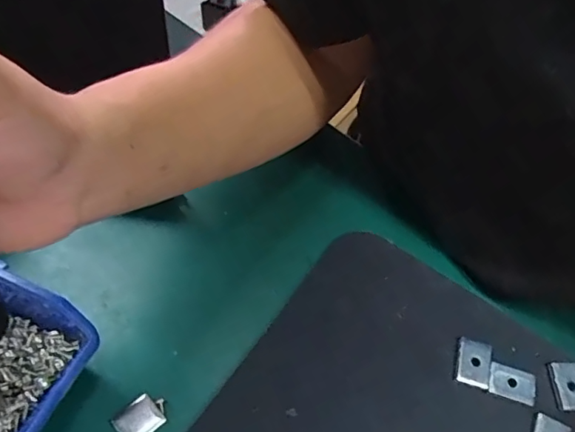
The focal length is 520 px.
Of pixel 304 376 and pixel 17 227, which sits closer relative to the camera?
pixel 17 227

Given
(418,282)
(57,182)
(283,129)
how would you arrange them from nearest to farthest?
1. (57,182)
2. (283,129)
3. (418,282)

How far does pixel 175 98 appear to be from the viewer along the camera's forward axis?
0.826 feet

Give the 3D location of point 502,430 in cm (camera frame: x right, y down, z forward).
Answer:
(12.6, 12.6, 29.6)

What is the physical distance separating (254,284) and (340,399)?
0.089m

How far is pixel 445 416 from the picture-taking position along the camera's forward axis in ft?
0.980

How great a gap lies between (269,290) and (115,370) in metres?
0.104

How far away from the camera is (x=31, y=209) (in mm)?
192

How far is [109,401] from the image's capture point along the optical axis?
28.7 cm

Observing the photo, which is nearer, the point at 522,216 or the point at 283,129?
the point at 522,216

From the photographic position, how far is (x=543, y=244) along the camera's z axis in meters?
0.285

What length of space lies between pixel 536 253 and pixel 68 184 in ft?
0.809

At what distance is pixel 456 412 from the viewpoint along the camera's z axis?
0.300 metres

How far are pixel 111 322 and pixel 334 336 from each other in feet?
0.452

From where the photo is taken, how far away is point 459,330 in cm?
32.9

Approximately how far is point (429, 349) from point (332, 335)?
62mm

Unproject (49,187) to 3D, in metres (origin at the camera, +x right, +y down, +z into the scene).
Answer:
(-0.086, -0.010, 0.189)

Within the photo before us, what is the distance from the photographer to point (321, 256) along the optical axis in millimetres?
348

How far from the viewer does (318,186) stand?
0.368 m

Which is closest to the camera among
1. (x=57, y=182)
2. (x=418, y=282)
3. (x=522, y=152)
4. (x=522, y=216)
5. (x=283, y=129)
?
(x=57, y=182)

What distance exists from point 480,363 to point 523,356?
34 mm

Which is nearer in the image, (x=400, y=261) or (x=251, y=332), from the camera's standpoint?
(x=251, y=332)

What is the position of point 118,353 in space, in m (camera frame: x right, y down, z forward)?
(-0.100, 0.082, 0.303)
